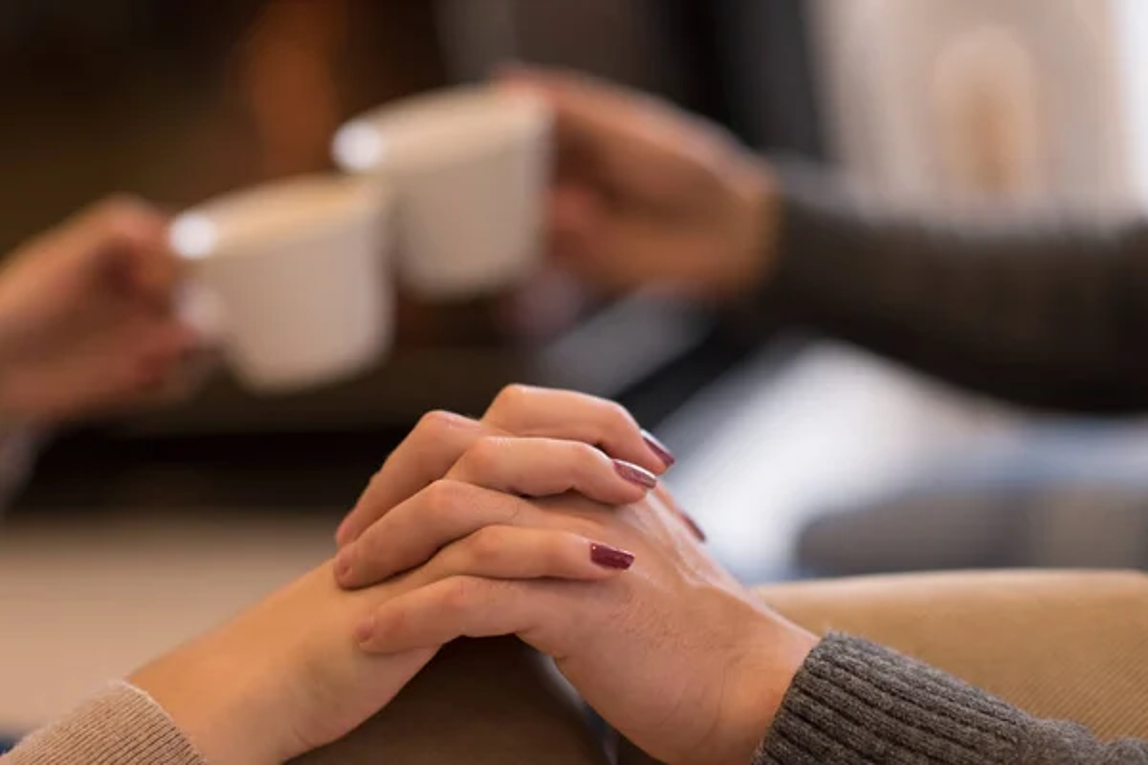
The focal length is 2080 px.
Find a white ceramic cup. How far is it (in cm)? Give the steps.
Position in the image: (291, 278)
Edge pixels: (176, 218), (391, 333)
Size in the image = √((391 − 176)² + (333 − 218)²) = 244 px
Real size ≈ 9.3 cm
Distance = focal length × real size ÷ size in the image = 2080 × 9.3 ÷ 244 = 79.3 cm
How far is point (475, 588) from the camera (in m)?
0.558
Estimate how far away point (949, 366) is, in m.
0.948
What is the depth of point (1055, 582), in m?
0.598
